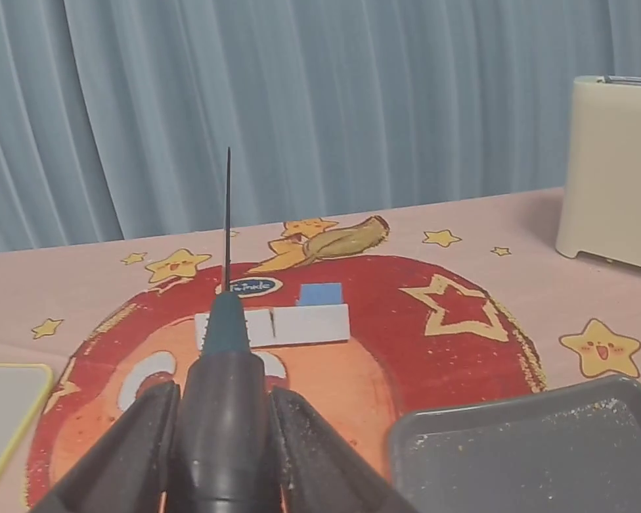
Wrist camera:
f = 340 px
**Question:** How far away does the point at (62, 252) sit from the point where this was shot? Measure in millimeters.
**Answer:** It's roughly 444 mm from the lens.

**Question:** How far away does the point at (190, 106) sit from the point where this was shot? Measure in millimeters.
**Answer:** It's roughly 853 mm from the lens.

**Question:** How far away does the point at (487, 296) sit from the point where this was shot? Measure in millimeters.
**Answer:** It's roughly 282 mm from the lens.

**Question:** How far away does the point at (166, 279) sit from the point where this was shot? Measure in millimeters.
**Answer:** It's roughly 356 mm from the lens.

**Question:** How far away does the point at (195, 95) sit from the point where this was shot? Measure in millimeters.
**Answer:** It's roughly 845 mm from the lens.

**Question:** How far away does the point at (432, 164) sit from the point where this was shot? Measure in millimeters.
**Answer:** It's roughly 942 mm from the lens.

